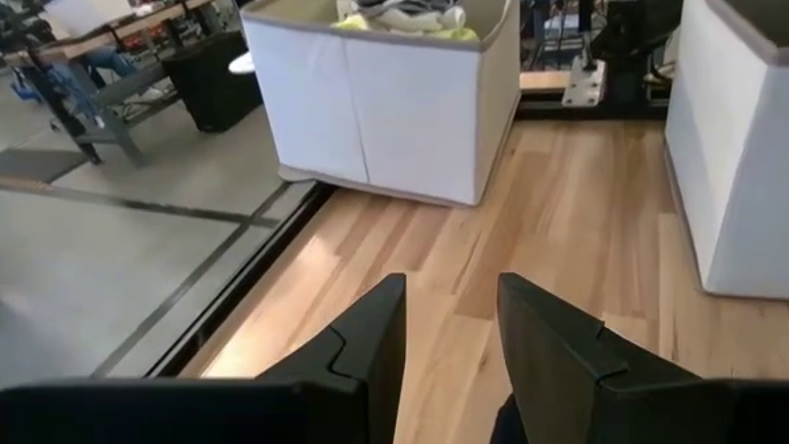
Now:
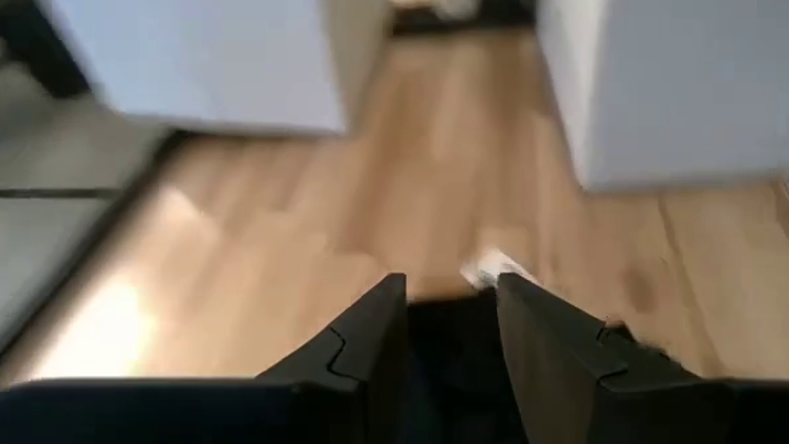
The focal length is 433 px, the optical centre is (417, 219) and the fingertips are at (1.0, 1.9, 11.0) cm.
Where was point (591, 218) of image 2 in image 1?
[714, 317]
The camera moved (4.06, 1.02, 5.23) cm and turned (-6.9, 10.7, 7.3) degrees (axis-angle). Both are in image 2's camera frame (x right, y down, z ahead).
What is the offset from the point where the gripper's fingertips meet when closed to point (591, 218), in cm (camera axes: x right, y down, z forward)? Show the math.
Match in image 1: (714, 317)
Lens distortion: small, but the parallax is too slight for a reliable depth
Depth ≈ 33.9 cm
Right of the camera = (x - centre x) * depth / focal length = (591 - 417) * 33.9 / 433 = 13.6 cm
Down from the camera = (y - centre y) * depth / focal length = (218 - 219) * 33.9 / 433 = -0.1 cm
From the fingertips = (right, down, depth) - fingertips = (13.6, -0.1, 33.9) - (1.0, 1.9, 11.0) = (12.6, -2.0, 22.9) cm
Between the fingers? no
